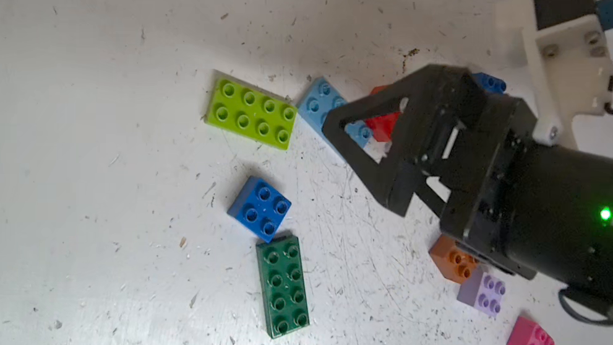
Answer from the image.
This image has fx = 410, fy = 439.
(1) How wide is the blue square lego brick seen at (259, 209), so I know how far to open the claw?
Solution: I'd put it at 36 mm.
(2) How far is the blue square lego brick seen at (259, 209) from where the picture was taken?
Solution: Close to 286 mm.
